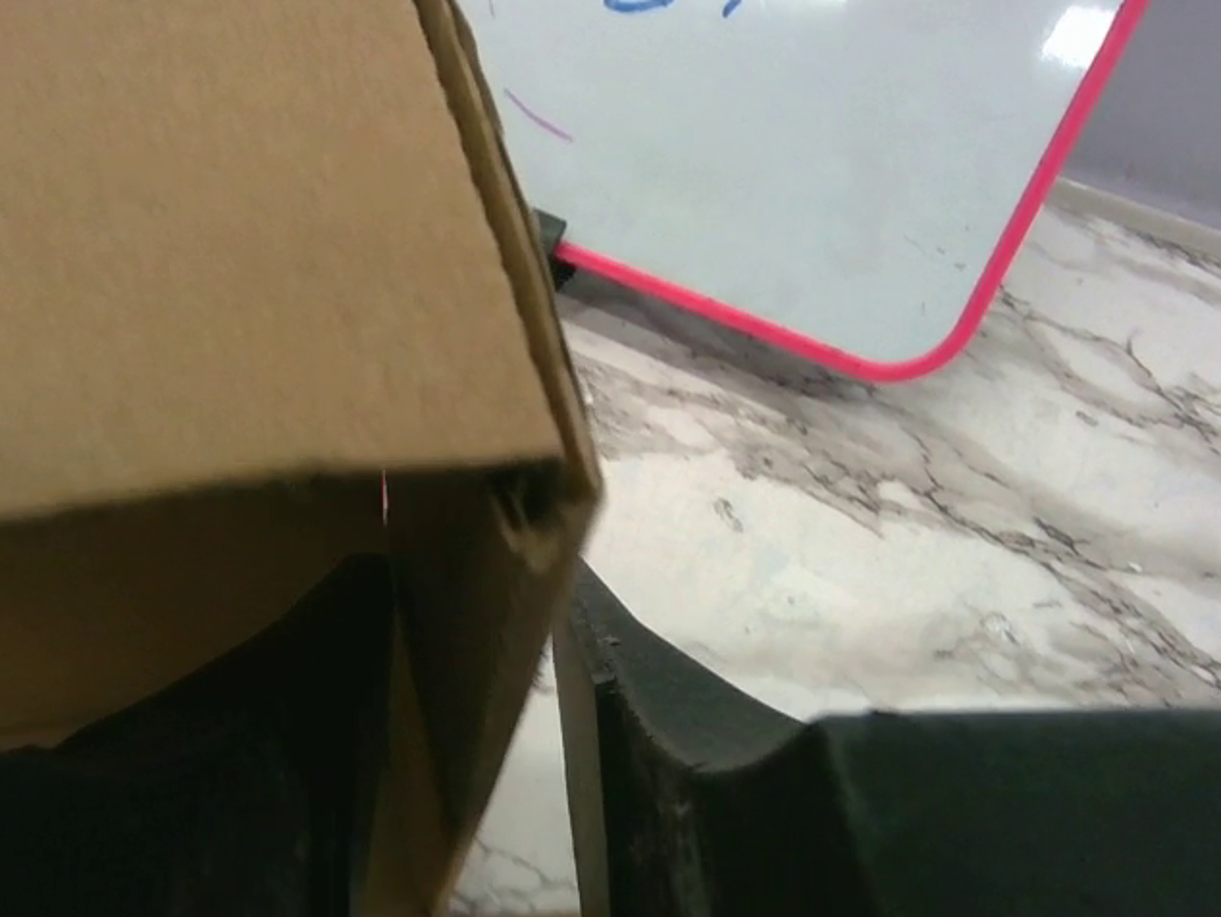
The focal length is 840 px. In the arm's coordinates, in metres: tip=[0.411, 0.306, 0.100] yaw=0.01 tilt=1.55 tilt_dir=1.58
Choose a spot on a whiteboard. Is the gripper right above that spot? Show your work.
Whiteboard: at (779, 153)
Where the gripper would land: (448, 739)
Error right in the image ≈ 0.094 m
Error up in the image ≈ 0.160 m
Image right, in the arm's axes = (cos(yaw), sin(yaw)) = (cos(0.01), sin(0.01)) = (1.000, 0.010)
Image up, in the arm's axes = (-sin(yaw), cos(yaw)) = (-0.010, 1.000)
Move = error right · image right + error up · image up = 0.094 · (1.000, 0.010) + 0.160 · (-0.010, 1.000) = (0.092, 0.161) m
Target = tip + move = (0.411, 0.306) + (0.092, 0.161) = (0.503, 0.467) m
Distance to move = √(0.092² + 0.161²) = 0.185 m
Lined up (within 0.02 m)? 0.185 ≥ 0.02, so no
